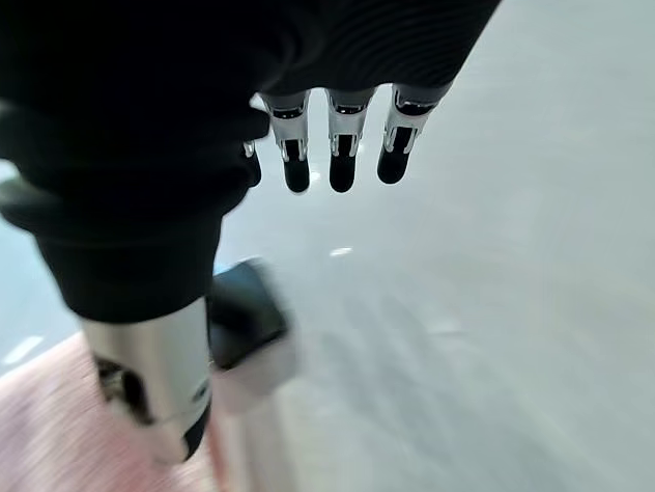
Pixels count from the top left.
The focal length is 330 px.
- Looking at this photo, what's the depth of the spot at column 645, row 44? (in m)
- Roughly 0.304 m
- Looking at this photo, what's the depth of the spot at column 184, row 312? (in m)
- Roughly 0.073 m
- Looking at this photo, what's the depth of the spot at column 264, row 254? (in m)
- Roughly 0.299 m
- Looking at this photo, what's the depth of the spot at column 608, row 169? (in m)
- Roughly 0.257 m
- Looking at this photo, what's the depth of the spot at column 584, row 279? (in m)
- Roughly 0.225 m
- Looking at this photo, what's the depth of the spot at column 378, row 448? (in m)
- Roughly 0.207 m
